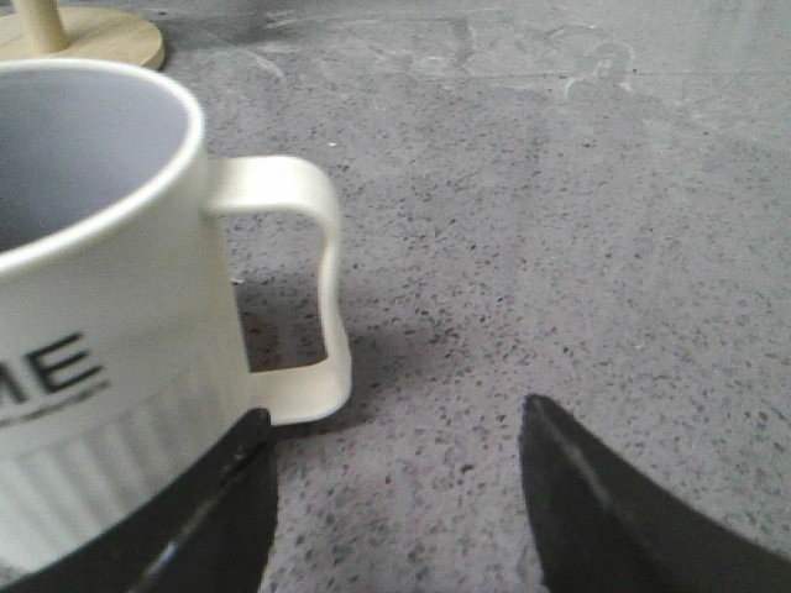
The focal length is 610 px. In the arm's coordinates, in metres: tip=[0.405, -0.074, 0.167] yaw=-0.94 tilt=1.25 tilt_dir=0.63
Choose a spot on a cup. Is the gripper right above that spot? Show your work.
Cup: pixel (125, 373)
Where the gripper would land: (407, 571)
Gap right in the image ≈ -0.052 m
Gap up in the image ≈ 0.006 m
Image right, in the arm's axes = (cos(yaw), sin(yaw)) = (cos(-0.94), sin(-0.94)) = (0.590, -0.808)
Image up, in the arm's axes = (-sin(yaw), cos(yaw)) = (0.808, 0.590)
Move = gap right × image right + gap up × image up = -0.052 × (0.590, -0.808) + 0.006 × (0.808, 0.590) = (-0.026, 0.046) m
Goal = tip + move = (0.405, -0.074) + (-0.026, 0.046) = (0.379, -0.028) m
Length of the move = √((-0.026)² + 0.046²) = 0.053 m
Lined up (within 0.02 m)? 0.053 ≥ 0.02, so no
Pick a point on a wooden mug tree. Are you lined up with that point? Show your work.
Wooden mug tree: pixel (42, 30)
Where the gripper would land: (407, 571)
Gap right in the image ≈ -0.200 m
Gap up in the image ≈ 0.284 m
Image right, in the arm's axes = (cos(yaw), sin(yaw)) = (cos(-0.94), sin(-0.94)) = (0.590, -0.808)
Image up, in the arm's axes = (-sin(yaw), cos(yaw)) = (0.808, 0.590)
Move = gap right × image right + gap up × image up = -0.200 × (0.590, -0.808) + 0.284 × (0.808, 0.590) = (0.111, 0.329) m
Goal = tip + move = (0.405, -0.074) + (0.111, 0.329) = (0.516, 0.255) m
Length of the move = √(0.111² + 0.329²) = 0.347 m
Lined up (within 0.02 m)? 0.347 ≥ 0.02, so no
